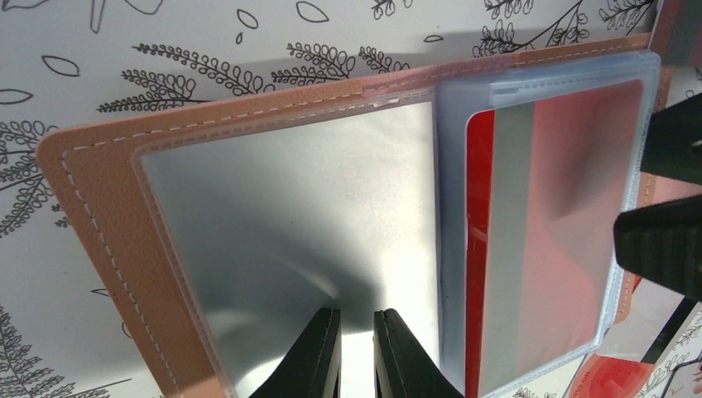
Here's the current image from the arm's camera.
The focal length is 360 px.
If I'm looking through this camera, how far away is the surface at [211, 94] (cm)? 7.3 cm
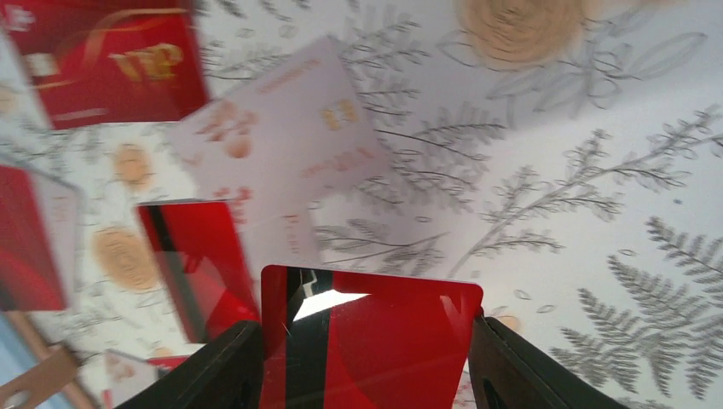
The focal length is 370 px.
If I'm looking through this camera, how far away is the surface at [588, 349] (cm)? 16.0 cm
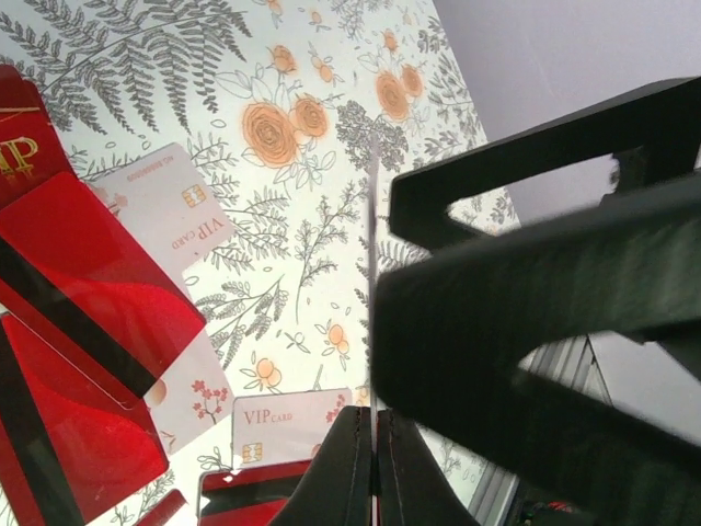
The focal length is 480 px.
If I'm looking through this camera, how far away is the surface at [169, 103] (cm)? 24.2 cm
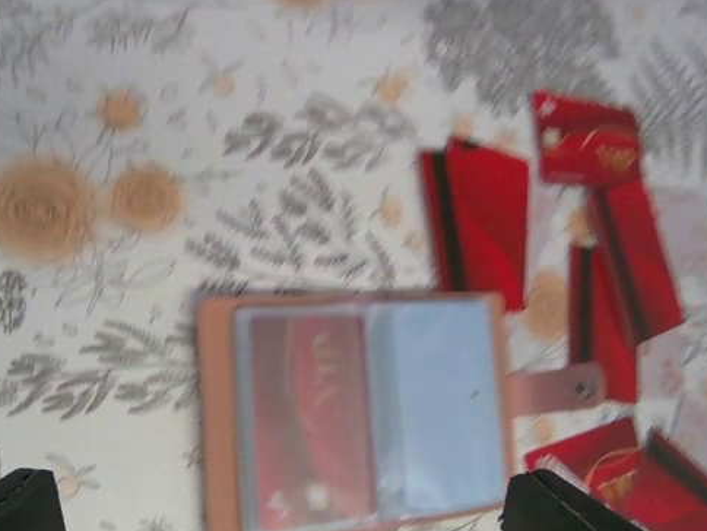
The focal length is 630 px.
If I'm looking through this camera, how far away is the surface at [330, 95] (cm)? 30.7 cm
